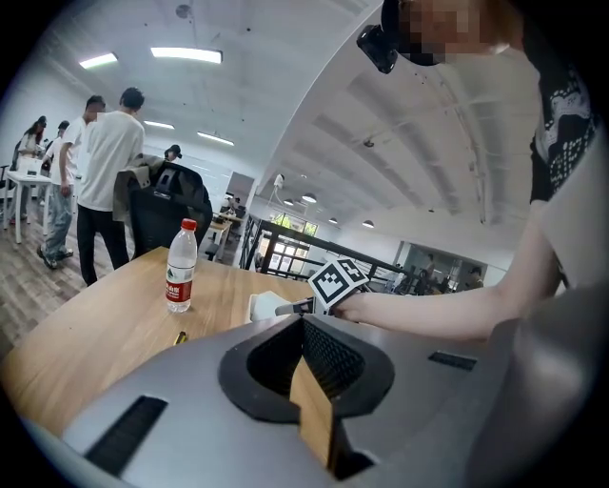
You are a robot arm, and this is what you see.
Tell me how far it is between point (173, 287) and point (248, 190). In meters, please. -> 5.325
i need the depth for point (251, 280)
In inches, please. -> 24.2
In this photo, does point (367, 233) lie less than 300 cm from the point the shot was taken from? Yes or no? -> No.
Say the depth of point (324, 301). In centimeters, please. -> 23.5
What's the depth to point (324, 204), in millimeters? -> 6235
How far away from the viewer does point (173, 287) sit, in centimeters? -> 25.1
